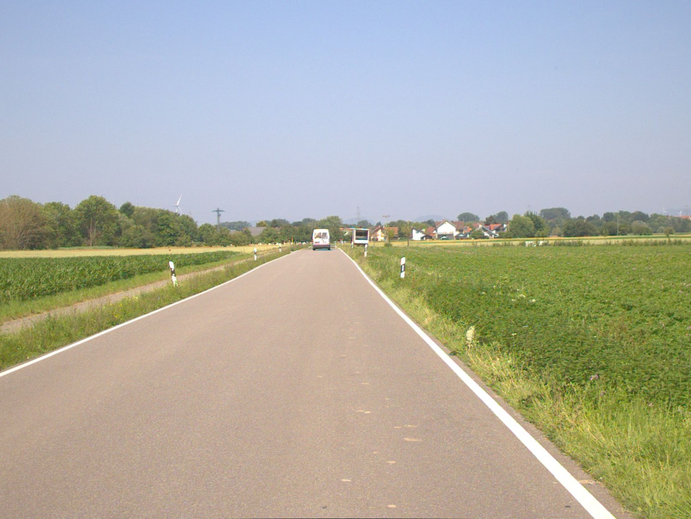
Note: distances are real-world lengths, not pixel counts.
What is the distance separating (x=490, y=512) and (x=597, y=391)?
4352 mm

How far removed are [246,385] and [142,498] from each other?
672cm

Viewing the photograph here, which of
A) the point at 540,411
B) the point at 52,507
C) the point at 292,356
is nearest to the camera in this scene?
the point at 52,507

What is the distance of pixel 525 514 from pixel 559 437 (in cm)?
292

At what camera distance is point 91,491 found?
913 centimetres

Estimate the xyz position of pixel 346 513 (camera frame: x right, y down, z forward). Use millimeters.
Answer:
(4, 1402, 8251)

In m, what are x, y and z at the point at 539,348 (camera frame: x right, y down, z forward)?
(2.01, 0.92, 15.33)

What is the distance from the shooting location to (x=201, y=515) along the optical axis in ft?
26.6

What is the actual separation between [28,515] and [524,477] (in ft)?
10.4

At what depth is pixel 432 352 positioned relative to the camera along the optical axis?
20.0 meters

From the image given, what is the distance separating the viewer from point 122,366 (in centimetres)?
1887

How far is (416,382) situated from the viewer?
1580 cm

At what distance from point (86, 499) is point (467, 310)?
16.9m

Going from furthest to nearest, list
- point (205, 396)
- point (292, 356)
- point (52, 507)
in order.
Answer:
point (292, 356) → point (205, 396) → point (52, 507)

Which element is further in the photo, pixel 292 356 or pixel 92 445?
pixel 292 356

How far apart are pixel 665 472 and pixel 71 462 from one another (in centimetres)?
409

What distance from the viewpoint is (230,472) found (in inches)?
381

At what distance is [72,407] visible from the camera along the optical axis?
1432 cm

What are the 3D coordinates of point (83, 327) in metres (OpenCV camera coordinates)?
(-4.52, 1.16, 25.49)

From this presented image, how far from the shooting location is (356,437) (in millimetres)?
11329

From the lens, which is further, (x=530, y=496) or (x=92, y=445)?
(x=92, y=445)

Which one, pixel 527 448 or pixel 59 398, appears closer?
pixel 527 448

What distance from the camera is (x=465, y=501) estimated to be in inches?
341
